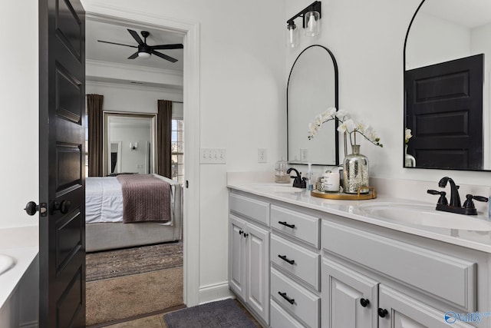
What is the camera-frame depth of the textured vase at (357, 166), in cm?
163.3
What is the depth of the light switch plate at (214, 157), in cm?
226.1
